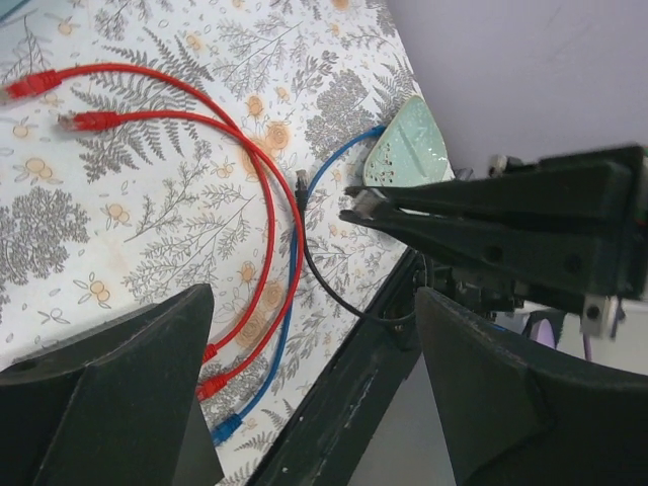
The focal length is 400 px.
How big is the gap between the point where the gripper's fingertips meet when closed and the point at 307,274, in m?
0.300

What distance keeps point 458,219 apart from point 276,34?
355 millimetres

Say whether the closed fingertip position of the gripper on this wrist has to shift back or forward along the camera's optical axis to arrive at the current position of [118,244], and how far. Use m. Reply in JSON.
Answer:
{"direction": "forward", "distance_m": 0.161}

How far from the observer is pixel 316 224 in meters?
0.465

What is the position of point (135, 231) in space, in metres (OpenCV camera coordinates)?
(-0.147, -0.012, 0.320)

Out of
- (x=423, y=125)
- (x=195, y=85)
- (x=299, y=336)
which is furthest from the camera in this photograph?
(x=423, y=125)

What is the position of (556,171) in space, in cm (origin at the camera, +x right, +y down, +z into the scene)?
(10.0, -3.1, 16.4)

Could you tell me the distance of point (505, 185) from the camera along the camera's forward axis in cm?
17.8

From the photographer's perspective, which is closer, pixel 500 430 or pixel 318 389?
pixel 500 430

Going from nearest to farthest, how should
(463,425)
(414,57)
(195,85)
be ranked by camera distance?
(463,425)
(195,85)
(414,57)

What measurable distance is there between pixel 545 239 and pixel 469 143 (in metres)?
0.614

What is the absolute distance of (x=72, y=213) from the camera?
11.39 inches

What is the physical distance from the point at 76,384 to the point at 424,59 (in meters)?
0.719

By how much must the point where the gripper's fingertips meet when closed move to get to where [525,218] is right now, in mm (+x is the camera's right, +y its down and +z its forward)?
(94, -30, 24)

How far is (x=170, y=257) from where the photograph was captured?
1.114ft

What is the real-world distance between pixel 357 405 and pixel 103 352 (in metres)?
0.457

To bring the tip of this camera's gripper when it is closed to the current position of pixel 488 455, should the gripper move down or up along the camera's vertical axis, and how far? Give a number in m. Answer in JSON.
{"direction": "down", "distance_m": 0.028}

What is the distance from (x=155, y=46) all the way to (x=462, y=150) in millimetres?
569

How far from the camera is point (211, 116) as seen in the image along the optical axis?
1.235ft

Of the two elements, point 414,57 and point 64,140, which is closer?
point 64,140

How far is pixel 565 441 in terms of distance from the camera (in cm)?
6.1

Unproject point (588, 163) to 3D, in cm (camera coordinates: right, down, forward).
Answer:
(10.8, -3.3, 15.6)

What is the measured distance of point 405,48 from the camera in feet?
2.189

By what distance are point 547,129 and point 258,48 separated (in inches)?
19.06

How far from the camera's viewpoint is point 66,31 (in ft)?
0.966

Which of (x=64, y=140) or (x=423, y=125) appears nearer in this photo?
(x=64, y=140)

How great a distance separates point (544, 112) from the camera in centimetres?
62.0
